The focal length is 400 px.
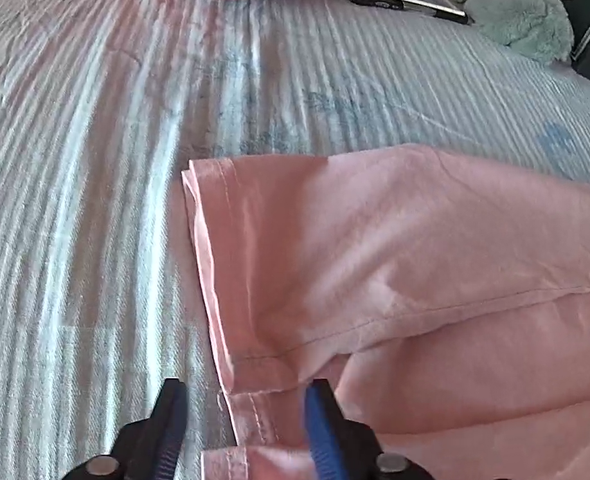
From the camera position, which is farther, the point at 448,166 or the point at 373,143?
the point at 373,143

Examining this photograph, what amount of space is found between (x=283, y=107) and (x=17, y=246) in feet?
0.470

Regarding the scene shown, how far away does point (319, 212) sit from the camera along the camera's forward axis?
143 mm

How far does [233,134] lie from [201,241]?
70mm

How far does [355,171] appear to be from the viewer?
154mm

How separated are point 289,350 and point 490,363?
0.256 feet

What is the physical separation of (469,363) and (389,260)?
0.049 metres

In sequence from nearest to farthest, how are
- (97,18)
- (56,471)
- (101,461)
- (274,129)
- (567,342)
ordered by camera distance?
1. (101,461)
2. (56,471)
3. (567,342)
4. (274,129)
5. (97,18)

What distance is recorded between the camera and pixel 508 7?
10.33 inches

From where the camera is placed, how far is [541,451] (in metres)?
0.119

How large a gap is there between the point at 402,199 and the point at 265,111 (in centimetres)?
8.5

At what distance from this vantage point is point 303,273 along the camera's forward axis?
0.132m

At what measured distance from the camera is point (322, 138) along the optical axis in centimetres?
19.0

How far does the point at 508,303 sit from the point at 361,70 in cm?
15.5

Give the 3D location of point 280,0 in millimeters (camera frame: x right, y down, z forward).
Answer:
(-5, -177, 257)

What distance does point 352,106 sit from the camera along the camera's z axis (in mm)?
206

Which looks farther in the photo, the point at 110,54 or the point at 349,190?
the point at 110,54

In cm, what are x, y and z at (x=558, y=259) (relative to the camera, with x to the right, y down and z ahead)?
(12.7, 0.5, 16.0)

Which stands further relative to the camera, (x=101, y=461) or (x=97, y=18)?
(x=97, y=18)

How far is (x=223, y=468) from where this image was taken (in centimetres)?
9.8

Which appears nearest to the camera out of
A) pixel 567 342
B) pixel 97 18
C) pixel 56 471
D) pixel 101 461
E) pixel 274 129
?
pixel 101 461

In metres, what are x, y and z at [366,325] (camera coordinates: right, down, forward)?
(0.024, 0.027, 0.126)

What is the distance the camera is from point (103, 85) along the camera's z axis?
0.628 ft
